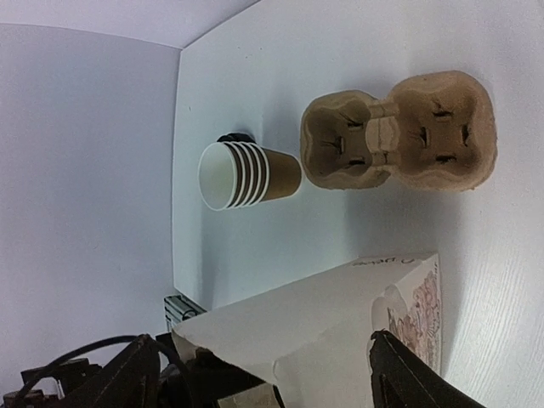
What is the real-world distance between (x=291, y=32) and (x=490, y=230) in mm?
429

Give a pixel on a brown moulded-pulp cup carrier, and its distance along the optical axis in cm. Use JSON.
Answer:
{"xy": [399, 127], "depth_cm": 24.6}

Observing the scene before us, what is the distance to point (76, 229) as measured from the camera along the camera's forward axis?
0.64 meters

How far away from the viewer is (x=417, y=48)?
0.29 metres

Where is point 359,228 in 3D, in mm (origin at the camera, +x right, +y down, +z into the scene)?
(126, 32, 377)

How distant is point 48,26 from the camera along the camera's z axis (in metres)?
0.51

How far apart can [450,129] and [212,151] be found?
0.935ft

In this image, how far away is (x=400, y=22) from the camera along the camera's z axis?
305mm

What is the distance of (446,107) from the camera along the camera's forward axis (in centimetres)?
23.2

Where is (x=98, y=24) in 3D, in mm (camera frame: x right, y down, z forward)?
(-423, -455, 557)

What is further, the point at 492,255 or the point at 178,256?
the point at 178,256

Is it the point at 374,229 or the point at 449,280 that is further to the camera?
the point at 374,229

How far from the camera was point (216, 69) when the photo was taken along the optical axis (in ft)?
2.04

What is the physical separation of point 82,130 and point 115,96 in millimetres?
126

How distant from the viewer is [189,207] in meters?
0.72

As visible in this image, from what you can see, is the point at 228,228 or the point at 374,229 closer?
the point at 374,229

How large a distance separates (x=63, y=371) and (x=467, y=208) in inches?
23.65

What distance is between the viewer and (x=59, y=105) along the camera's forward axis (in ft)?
1.88
